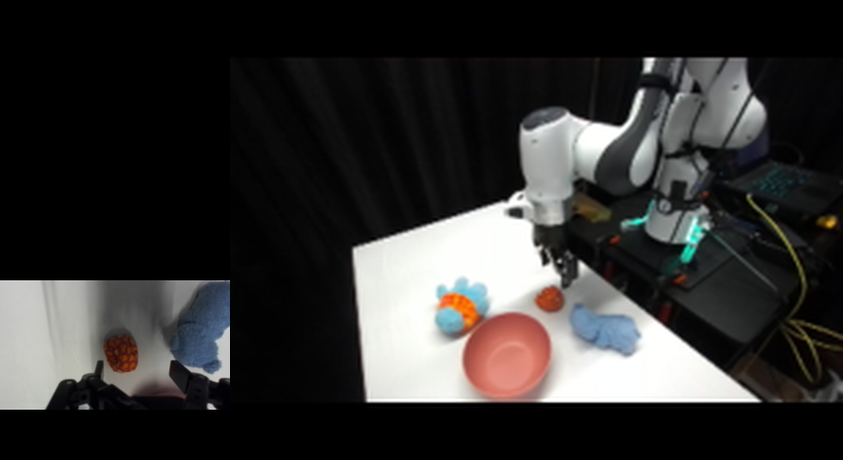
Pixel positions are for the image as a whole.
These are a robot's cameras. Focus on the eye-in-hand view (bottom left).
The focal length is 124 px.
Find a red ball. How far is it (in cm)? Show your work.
Location: (122, 353)
Edges: (118, 336), (125, 372)
Apparent span = sqrt((125 - 118)^2 + (372 - 336)^2) = 37 px
Actual span: about 6.5 cm
Distance from the camera = focal length * actual span / apparent span = 124 * 6.5 / 37 = 21.8 cm
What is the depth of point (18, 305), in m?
0.239
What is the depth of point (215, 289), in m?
0.199
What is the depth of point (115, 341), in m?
0.221
